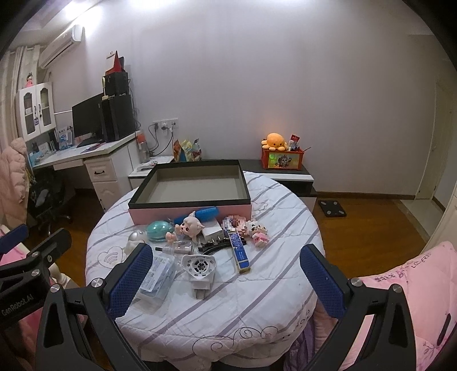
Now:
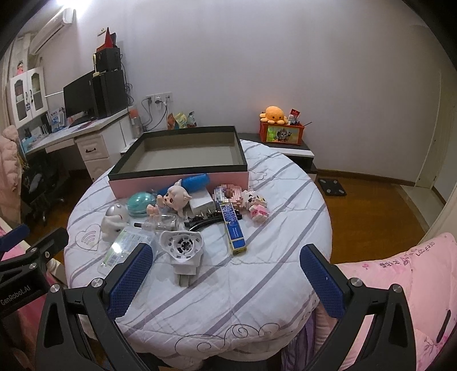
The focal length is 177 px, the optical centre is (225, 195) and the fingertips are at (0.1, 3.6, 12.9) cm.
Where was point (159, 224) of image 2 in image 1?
[177, 249]
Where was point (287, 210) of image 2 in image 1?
[284, 236]
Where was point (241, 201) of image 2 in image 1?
[245, 230]
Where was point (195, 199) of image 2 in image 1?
[207, 227]
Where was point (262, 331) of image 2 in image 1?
[264, 333]
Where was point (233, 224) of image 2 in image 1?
[239, 249]
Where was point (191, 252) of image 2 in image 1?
[206, 271]
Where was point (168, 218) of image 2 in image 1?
[184, 244]
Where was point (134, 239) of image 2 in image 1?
[157, 261]
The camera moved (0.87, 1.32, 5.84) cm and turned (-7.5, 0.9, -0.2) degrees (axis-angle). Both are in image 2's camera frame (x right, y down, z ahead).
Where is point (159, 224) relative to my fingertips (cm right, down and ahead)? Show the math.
Match in image 1: (177, 249)
Lens distortion: too large to triangulate
Estimated depth ~ 25.4 cm
Right of the camera ~ -10.0 cm
Down from the camera ~ 4.4 cm
From the fingertips = (right, down, depth) - fingertips = (-10.0, 4.4, 25.4) - (0.1, 3.6, 12.9) = (-10.1, 0.8, 12.5) cm
If I closed now, would that point be between the fingertips? no
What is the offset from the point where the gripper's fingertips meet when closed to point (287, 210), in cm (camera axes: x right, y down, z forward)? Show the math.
Match in image 1: (284, 236)
Lens distortion: small
Without the rotation = (284, 236) rotated by (7.5, -0.9, 0.2) degrees = (280, 212)
Shift in x = 280 - 287 = -7 px, too small to triangulate
Estimated depth ~ 29.5 cm
Right of the camera ~ 11.0 cm
Down from the camera ~ 2.5 cm
From the fingertips = (right, down, depth) - fingertips = (11.0, 2.5, 29.5) - (0.1, 3.6, 12.9) = (10.9, -1.1, 16.6) cm
If I closed now, would that point be between the fingertips? no
